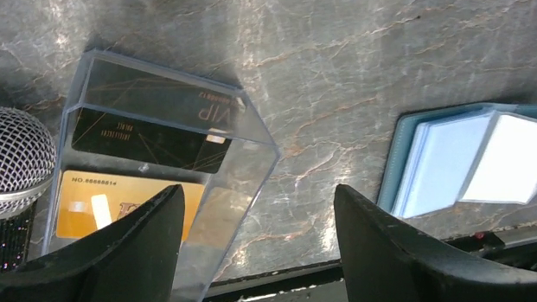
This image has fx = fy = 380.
1. Check which is nearer my gripper tips — the dark card at [111, 135] or the orange-gold card at [100, 197].
the dark card
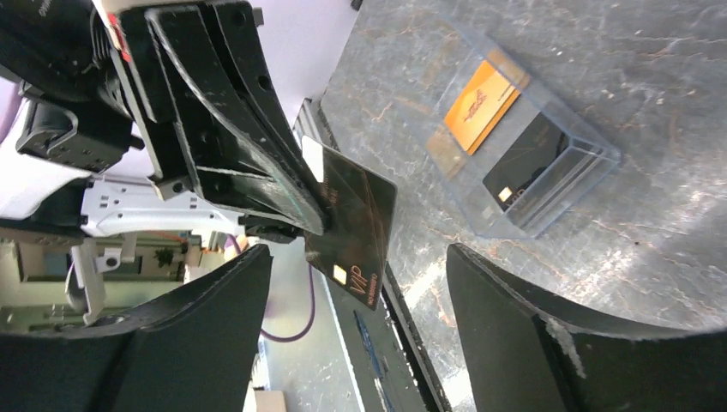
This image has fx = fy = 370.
2. Check which is nearer my gripper tips — the black credit card at [538, 146] or the orange-gold card at [488, 96].
the black credit card
